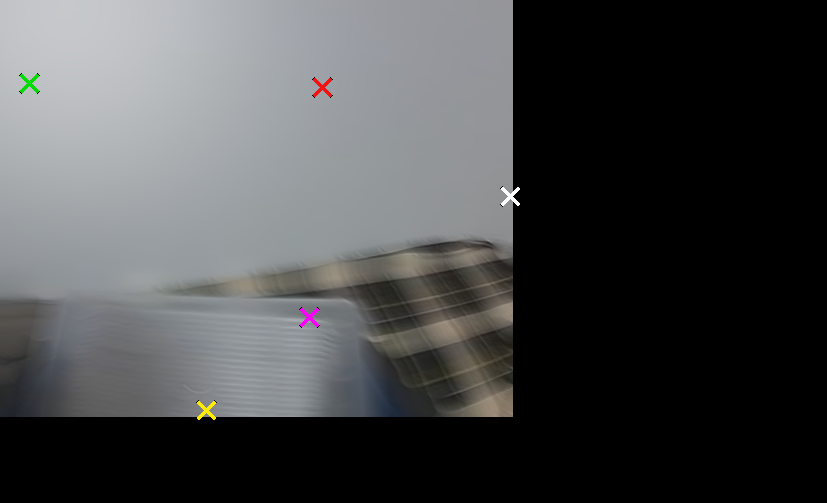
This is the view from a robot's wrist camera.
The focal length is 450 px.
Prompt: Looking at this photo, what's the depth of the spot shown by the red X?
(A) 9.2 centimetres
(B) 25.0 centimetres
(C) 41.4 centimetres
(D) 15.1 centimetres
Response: (B)

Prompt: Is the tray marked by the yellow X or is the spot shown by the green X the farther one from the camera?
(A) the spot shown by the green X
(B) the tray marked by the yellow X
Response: (A)

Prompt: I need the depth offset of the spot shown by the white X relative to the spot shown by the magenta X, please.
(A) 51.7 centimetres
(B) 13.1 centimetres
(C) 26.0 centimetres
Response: (C)

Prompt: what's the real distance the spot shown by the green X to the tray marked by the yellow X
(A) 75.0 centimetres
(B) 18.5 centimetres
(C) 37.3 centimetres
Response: (B)

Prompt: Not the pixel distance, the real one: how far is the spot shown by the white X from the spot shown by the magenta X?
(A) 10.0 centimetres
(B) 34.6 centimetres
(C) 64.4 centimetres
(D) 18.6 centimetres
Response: (B)

